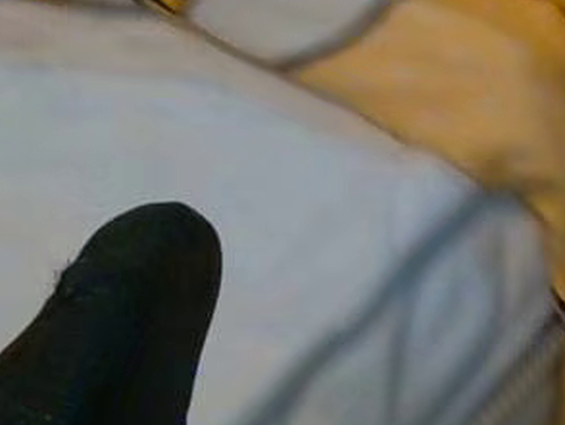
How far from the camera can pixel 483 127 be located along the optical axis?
1.105 feet

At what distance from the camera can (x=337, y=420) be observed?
0.33 meters

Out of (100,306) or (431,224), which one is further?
(431,224)

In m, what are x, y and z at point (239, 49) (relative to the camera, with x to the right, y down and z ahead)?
(-0.022, -0.086, 0.418)

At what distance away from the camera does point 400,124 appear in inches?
14.25

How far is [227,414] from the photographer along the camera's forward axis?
0.32 meters

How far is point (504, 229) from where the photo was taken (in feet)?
1.21

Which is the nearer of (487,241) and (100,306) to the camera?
(100,306)

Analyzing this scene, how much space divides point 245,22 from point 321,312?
0.16 meters

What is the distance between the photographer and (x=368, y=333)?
33.6cm

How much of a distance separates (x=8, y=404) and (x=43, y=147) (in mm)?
375

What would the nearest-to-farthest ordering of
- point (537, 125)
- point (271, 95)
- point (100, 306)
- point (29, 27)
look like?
point (100, 306) → point (537, 125) → point (271, 95) → point (29, 27)

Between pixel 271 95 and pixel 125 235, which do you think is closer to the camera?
pixel 125 235

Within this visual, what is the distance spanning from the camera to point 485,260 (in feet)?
1.20

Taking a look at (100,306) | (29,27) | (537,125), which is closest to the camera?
(100,306)

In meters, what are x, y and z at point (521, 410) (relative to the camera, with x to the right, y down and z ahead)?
(0.122, 0.101, 0.393)

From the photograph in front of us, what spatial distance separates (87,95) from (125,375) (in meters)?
0.39

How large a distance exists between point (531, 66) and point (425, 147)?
59 millimetres

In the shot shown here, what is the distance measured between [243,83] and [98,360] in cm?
35.9

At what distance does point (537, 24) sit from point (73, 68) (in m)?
0.26

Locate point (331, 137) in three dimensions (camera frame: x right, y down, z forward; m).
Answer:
(0.024, -0.036, 0.382)

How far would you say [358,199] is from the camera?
1.174ft

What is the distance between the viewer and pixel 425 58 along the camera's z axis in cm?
35.3
